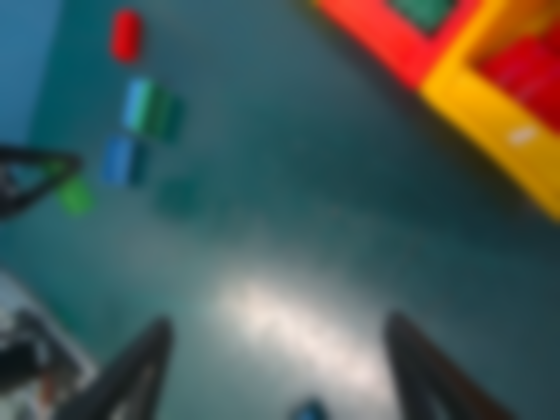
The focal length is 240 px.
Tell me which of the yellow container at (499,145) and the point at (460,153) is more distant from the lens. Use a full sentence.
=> Out of the yellow container at (499,145) and the point at (460,153), the one further from the camera is the point at (460,153).
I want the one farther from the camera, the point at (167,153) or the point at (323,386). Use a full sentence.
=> Of the point at (167,153) and the point at (323,386), the more remote from the camera is the point at (167,153).
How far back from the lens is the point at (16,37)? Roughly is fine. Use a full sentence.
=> From the look of it, the point at (16,37) is 418 millimeters from the camera.
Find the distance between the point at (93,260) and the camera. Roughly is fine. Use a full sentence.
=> The point at (93,260) appears at a camera distance of 352 millimeters.
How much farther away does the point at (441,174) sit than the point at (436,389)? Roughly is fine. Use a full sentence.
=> The point at (441,174) is more remote from the camera than the point at (436,389) by 128 millimeters.
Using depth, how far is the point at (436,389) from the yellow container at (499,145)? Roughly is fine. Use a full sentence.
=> Going straight from the point at (436,389) to the yellow container at (499,145) covers 153 millimeters.
